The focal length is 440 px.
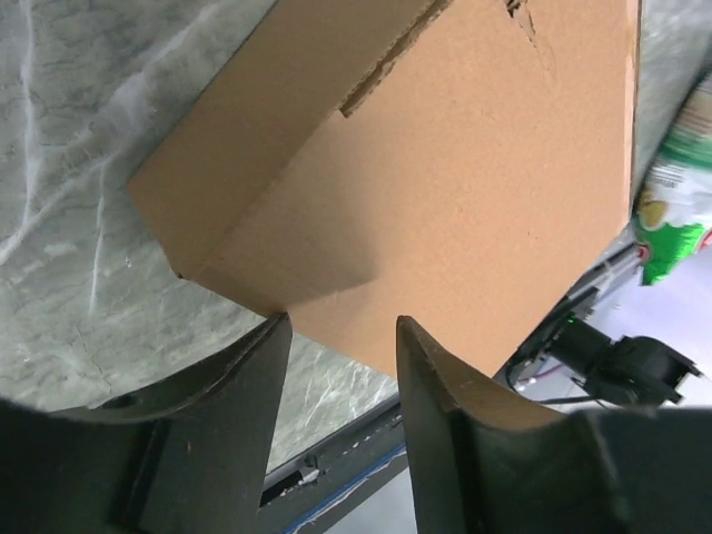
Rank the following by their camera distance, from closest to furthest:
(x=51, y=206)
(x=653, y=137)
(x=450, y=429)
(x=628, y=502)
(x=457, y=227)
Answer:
(x=628, y=502) → (x=450, y=429) → (x=51, y=206) → (x=457, y=227) → (x=653, y=137)

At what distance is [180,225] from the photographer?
0.13 meters

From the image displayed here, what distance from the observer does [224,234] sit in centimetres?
11.8

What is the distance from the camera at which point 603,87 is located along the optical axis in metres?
0.19

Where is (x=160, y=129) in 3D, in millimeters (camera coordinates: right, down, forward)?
(-67, -48, 149)

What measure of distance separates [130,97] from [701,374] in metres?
0.60

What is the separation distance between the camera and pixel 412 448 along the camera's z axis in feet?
0.36

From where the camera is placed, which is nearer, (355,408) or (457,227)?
(457,227)

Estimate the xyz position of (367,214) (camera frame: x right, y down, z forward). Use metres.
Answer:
(0.004, -0.018, 0.145)

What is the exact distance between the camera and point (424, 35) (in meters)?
0.12

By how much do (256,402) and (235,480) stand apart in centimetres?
2.2

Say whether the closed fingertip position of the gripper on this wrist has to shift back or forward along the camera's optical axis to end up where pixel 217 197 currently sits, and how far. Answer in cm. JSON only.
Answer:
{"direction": "back", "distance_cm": 2.5}

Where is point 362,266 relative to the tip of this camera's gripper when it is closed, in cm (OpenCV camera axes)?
(0.9, -1.9, 0.8)

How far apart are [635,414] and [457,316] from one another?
192 millimetres

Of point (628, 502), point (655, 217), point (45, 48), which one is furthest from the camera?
point (655, 217)

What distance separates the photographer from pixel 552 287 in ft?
0.93

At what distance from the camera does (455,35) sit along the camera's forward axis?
0.409ft

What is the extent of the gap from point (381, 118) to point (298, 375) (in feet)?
0.63

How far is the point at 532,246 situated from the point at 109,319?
0.20m

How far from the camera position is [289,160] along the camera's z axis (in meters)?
0.12

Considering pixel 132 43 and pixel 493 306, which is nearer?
pixel 132 43

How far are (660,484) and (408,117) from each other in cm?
11.9

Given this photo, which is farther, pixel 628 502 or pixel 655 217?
pixel 655 217

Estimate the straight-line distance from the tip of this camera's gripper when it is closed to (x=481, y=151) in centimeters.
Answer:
8.2

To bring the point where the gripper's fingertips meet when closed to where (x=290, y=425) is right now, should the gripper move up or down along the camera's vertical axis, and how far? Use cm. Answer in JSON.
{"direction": "down", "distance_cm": 9.0}

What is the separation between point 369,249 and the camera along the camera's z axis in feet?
0.51

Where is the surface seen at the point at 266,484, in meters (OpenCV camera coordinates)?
(-0.067, 0.163, 0.328)
